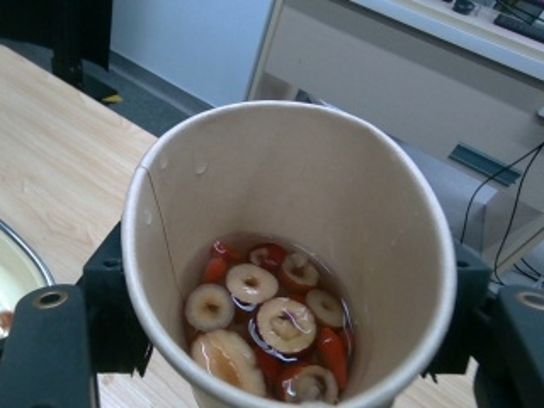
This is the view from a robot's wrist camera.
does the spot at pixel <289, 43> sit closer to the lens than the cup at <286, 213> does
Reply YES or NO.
NO
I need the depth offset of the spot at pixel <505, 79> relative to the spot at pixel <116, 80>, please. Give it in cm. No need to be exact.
-56
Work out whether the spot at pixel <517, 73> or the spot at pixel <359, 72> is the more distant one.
spot at pixel <359, 72>
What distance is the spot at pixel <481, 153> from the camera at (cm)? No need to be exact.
128
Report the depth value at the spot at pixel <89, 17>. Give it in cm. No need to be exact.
138
